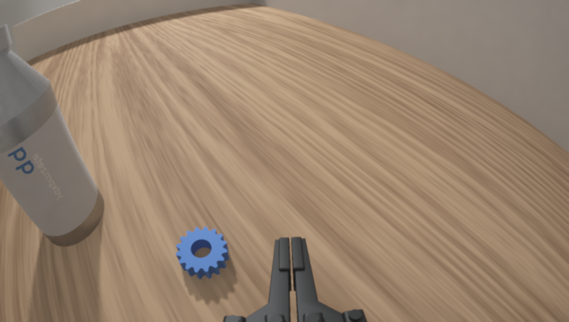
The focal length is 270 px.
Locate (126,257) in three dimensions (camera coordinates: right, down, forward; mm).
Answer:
(-112, 68, 156)

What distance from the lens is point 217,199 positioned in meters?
0.204

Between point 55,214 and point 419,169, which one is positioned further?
point 419,169

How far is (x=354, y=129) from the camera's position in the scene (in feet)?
0.952

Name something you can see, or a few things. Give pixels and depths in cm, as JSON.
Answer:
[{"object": "gear", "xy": [198, 243], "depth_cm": 16.6}, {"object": "bottle", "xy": [43, 155], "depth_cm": 11.4}]

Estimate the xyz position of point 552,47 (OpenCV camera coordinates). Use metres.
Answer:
(0.496, -0.210, 0.278)

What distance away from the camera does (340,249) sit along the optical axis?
6.97 inches

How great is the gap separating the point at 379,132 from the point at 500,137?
8.76 inches

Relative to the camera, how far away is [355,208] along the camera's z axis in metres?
0.205

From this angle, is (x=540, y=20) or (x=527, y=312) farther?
(x=540, y=20)

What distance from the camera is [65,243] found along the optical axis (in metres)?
0.150

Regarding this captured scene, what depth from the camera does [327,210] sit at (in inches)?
7.99

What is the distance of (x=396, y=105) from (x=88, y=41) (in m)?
0.850

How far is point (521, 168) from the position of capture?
0.260 meters

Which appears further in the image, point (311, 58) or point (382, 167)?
point (311, 58)

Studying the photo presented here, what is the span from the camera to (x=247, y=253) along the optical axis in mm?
171

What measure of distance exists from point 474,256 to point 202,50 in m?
0.524

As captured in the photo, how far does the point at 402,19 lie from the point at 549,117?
0.401 meters
